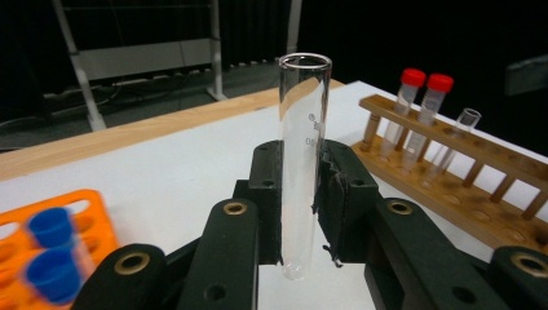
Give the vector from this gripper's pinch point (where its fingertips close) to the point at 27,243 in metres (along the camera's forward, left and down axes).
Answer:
(0.077, 0.178, 0.053)

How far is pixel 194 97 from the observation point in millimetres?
1924

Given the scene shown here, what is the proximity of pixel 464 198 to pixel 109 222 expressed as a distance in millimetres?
353

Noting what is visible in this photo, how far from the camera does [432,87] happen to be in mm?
280

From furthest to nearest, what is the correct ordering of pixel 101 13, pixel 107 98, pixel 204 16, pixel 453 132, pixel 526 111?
pixel 204 16, pixel 107 98, pixel 101 13, pixel 526 111, pixel 453 132

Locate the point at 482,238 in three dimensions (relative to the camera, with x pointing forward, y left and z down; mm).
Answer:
(278, -208, 83)

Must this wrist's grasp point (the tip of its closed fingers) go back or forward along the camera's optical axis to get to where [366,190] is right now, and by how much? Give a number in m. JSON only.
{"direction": "back", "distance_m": 0.042}

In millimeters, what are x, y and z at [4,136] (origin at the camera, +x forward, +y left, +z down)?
(1407, 1360, -98)

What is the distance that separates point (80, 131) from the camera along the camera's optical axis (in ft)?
4.931

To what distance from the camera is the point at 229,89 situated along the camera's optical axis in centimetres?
205.2

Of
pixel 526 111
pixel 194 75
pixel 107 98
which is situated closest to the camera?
pixel 526 111

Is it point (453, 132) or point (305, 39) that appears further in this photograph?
point (305, 39)

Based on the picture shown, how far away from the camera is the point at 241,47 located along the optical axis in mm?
2345

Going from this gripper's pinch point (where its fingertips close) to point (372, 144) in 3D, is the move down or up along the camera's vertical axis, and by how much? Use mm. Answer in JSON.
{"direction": "up", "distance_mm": 23}

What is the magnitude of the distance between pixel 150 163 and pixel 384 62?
0.999 m

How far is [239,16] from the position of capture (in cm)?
219.6

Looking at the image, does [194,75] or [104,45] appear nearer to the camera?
[104,45]

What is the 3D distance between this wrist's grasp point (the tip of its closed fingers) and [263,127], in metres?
0.326

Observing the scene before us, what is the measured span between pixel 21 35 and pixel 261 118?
181.1 centimetres

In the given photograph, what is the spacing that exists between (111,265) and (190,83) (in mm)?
2200

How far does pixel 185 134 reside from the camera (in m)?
0.400

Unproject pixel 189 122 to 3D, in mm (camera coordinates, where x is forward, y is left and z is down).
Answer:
(471, 142, -56)

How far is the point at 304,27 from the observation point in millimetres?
1441

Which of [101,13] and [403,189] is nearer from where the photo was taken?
[403,189]

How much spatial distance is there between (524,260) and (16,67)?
1.726m

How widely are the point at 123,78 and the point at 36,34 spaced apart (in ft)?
1.613

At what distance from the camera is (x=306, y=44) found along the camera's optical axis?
4.770 feet
